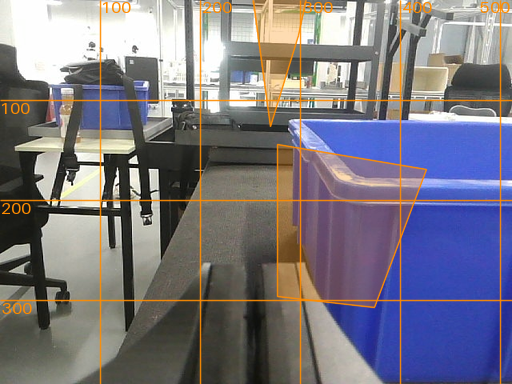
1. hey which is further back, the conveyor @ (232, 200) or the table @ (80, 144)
The farther one is the table.
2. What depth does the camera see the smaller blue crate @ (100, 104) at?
About 1488 mm.
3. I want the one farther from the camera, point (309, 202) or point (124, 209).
I'd go with point (124, 209).
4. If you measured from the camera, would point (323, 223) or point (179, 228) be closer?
Point (323, 223) is the nearer one.
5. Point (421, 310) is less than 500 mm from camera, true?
Yep.
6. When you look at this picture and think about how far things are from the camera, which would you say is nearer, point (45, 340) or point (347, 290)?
Closer: point (347, 290)
